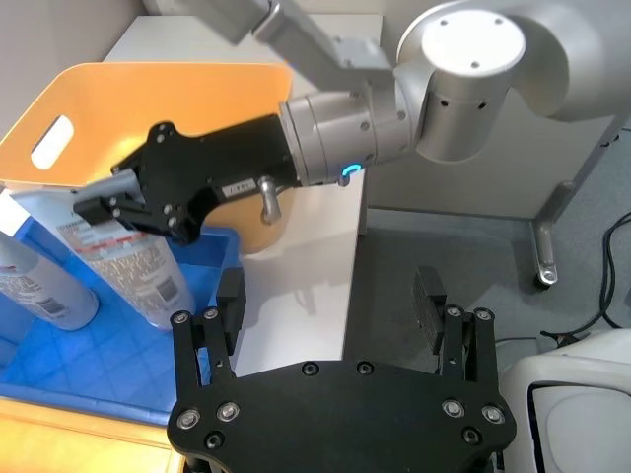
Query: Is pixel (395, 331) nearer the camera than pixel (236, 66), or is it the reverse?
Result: pixel (236, 66)
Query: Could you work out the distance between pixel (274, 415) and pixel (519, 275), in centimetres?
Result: 138
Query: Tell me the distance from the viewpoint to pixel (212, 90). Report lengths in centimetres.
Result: 44
